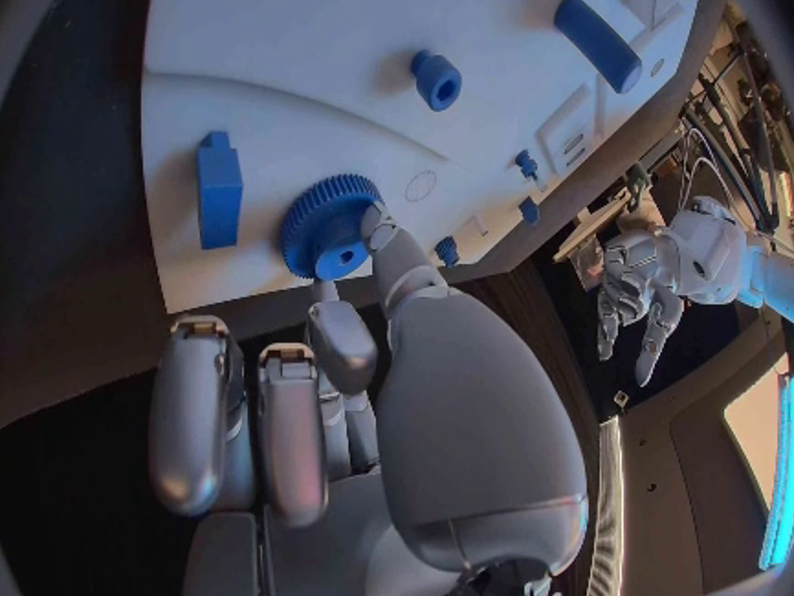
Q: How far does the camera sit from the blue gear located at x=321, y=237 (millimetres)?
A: 114 millimetres from the camera.
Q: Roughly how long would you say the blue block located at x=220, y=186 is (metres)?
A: I'd say 0.030 metres.
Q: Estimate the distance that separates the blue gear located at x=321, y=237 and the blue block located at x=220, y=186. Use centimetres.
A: 6.3 centimetres
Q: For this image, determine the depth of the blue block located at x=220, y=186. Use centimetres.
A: Its depth is about 5.2 centimetres.
